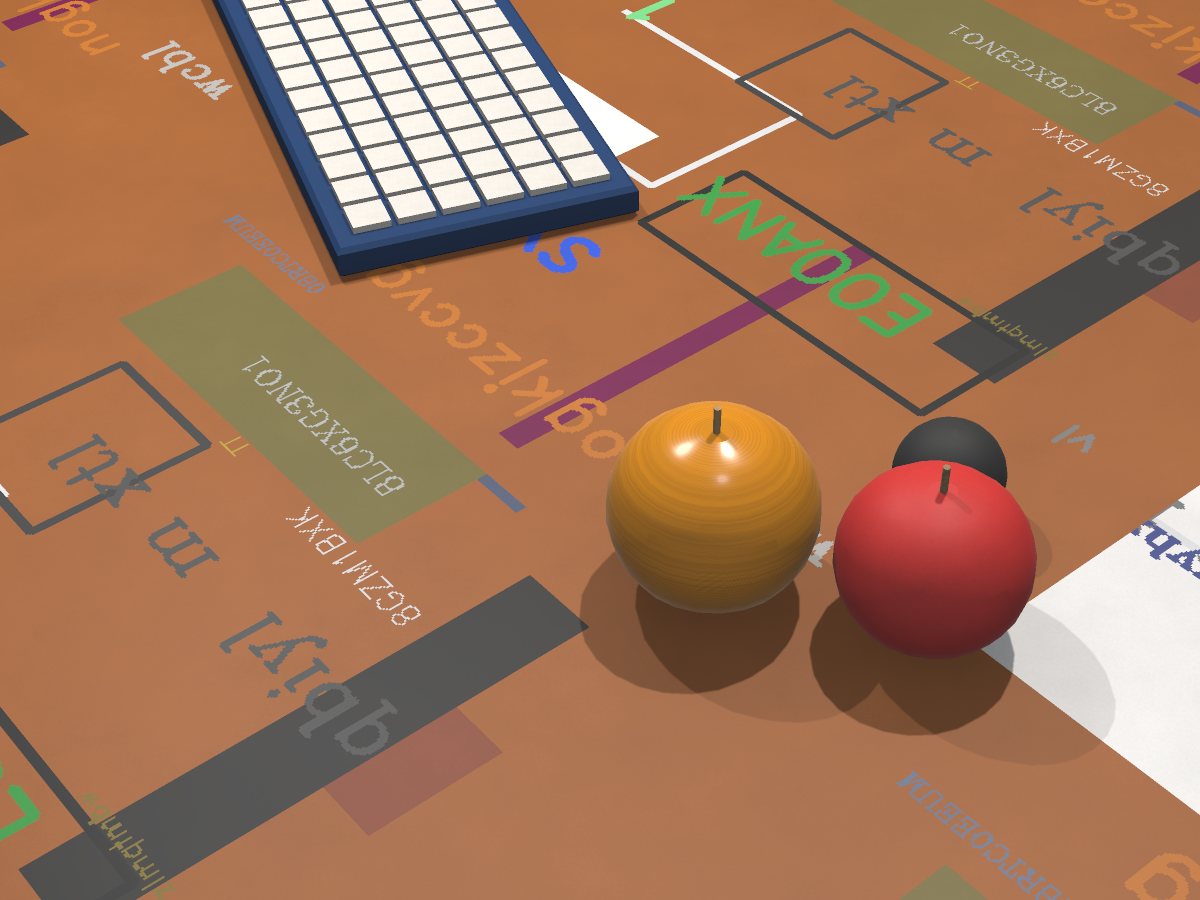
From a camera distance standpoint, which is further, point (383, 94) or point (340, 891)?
point (383, 94)

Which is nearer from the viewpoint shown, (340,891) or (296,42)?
(340,891)

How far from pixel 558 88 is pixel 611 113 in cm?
2.7

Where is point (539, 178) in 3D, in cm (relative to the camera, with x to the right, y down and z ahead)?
(-2.5, -11.3, 86.3)

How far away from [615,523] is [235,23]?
0.407 metres

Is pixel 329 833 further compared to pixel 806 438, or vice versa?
pixel 806 438

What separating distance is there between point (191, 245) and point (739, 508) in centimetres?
31.3

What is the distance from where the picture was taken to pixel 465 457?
75.7 centimetres

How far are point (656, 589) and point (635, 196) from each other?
9.62 inches

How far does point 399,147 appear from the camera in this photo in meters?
0.881

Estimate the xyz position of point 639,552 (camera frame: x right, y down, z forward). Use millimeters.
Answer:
(13, 33, 667)

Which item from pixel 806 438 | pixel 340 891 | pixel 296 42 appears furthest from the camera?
pixel 296 42

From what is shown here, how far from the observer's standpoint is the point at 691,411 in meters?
0.677

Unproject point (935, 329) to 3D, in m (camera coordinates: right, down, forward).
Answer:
(0.132, -0.047, 0.813)

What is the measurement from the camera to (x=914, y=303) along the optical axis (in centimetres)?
82.6

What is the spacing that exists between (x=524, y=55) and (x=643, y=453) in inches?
12.87

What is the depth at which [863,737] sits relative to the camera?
2.152 feet

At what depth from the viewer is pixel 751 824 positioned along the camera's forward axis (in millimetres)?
630

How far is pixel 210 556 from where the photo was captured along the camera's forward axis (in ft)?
2.360

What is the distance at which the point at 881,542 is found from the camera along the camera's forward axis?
25.56 inches

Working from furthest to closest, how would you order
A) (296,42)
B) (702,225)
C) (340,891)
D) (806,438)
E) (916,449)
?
(296,42)
(702,225)
(806,438)
(916,449)
(340,891)

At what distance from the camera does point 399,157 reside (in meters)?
0.876

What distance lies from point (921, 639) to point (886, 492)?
48mm
